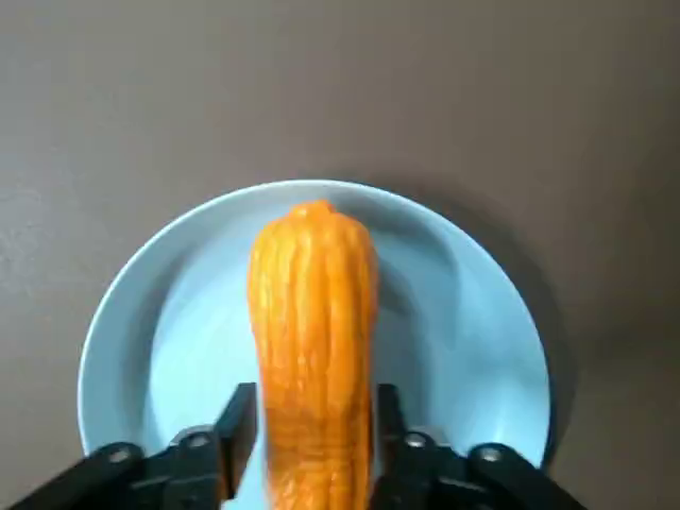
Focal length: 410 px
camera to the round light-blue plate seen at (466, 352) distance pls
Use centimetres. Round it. 17 cm, roughly.
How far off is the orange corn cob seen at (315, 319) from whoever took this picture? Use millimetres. About 121 mm.
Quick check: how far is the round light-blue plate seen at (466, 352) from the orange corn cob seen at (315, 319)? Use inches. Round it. Just about 3 in.
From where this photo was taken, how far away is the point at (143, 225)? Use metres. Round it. About 0.17 m.
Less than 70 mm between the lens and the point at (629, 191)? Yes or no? No
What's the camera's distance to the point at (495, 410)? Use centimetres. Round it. Roughly 17 cm from the viewpoint.
